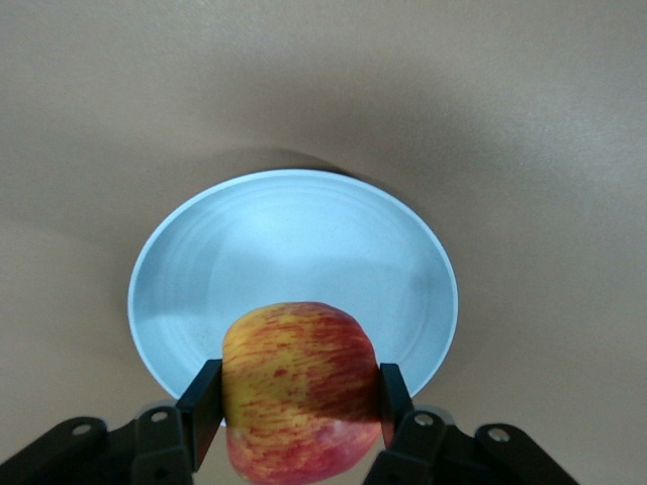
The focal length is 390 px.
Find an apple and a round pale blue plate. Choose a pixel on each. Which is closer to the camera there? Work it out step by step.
Apple: pixel (301, 373), depth: about 13.3 cm
Round pale blue plate: pixel (266, 237), depth: about 23.7 cm
Depths: 13.3 < 23.7
Answer: apple
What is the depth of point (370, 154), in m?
0.222
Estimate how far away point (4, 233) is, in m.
0.231
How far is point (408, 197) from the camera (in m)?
0.235
